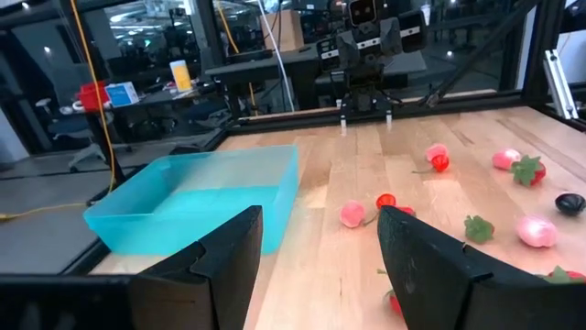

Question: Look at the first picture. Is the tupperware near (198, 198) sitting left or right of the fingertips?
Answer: left

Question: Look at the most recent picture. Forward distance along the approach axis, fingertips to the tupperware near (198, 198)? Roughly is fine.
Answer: around 0.36 metres

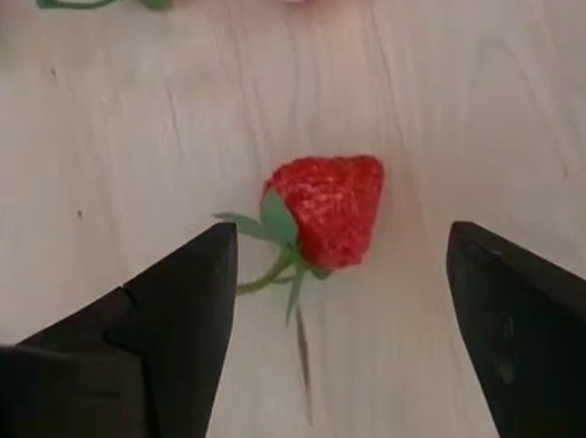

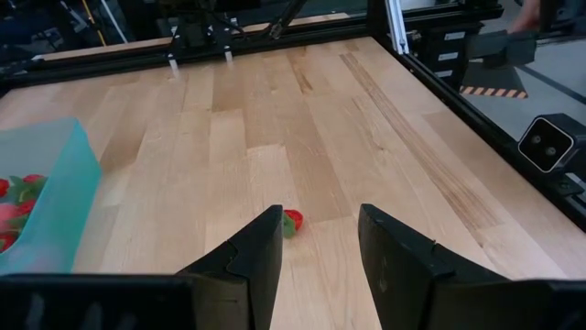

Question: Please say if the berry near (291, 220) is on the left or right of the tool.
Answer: left

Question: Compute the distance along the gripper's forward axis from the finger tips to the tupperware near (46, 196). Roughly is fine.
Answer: around 0.13 metres

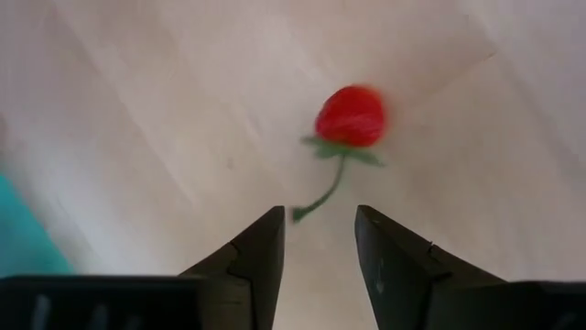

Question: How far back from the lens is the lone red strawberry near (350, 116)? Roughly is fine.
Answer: around 0.10 metres

